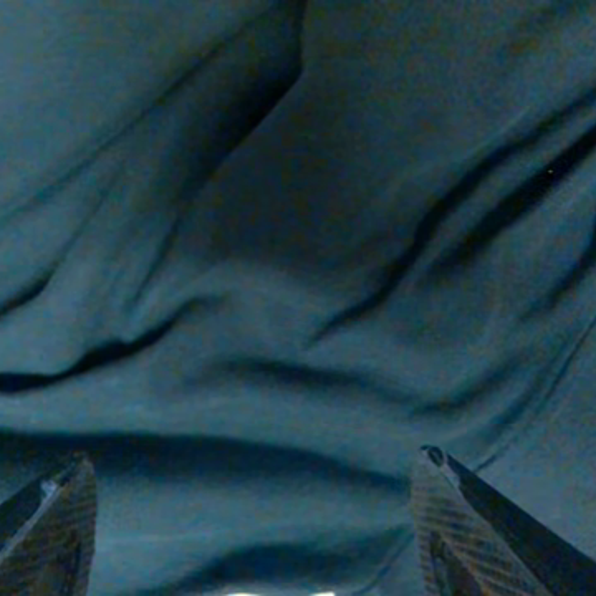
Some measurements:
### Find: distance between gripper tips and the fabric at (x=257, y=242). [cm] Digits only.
12.7

